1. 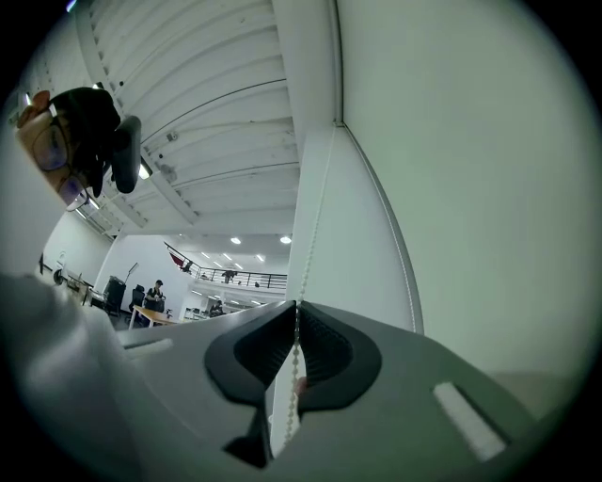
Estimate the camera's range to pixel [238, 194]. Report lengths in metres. About 1.56m from the camera.
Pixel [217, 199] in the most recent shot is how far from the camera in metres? About 1.63m from the camera.
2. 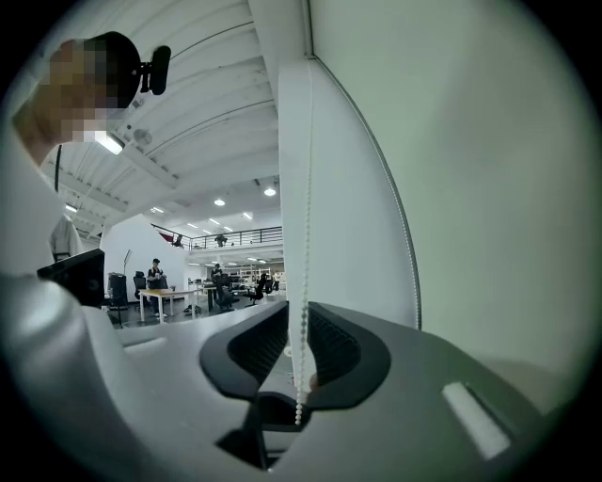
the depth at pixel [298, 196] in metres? Pixel [298, 196] sits about 0.25m away.
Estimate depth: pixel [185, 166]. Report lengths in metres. Depth: 1.47m.
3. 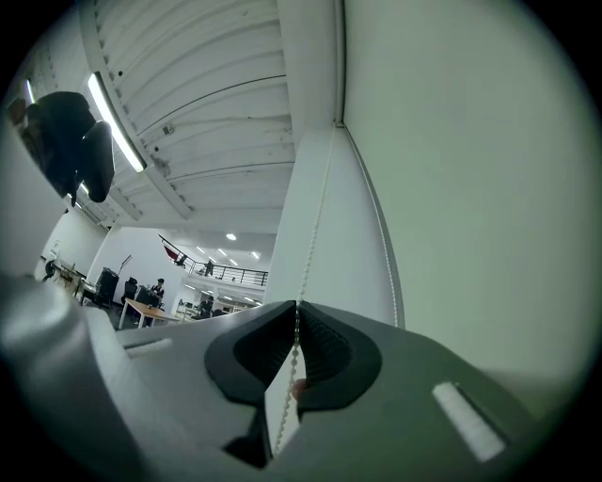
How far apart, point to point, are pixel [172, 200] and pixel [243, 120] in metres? ~1.50m
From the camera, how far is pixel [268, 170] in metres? 1.25m.
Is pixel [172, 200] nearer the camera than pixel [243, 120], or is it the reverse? It looks like pixel [243, 120] is nearer.
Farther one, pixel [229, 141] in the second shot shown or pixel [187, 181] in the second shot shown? Pixel [187, 181] in the second shot shown lies farther out.
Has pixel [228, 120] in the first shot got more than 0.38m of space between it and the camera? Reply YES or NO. YES
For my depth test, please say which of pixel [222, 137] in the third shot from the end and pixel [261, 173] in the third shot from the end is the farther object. Pixel [261, 173] in the third shot from the end is the farther one.
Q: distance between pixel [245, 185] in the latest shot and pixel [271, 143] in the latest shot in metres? My estimate is 0.58m.
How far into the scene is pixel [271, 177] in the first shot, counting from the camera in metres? Roughly 1.36m from the viewpoint.
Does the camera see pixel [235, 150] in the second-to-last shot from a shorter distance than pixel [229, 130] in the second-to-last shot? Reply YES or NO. NO
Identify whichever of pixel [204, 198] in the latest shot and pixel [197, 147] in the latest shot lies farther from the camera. My answer is pixel [204, 198] in the latest shot.
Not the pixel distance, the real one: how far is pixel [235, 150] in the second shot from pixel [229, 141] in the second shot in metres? My estimate is 0.14m.
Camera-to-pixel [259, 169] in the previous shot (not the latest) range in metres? About 1.61m.
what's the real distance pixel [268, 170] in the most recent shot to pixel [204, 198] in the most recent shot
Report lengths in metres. It comes to 1.02m.
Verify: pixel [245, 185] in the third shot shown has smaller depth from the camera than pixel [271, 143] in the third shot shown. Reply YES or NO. NO
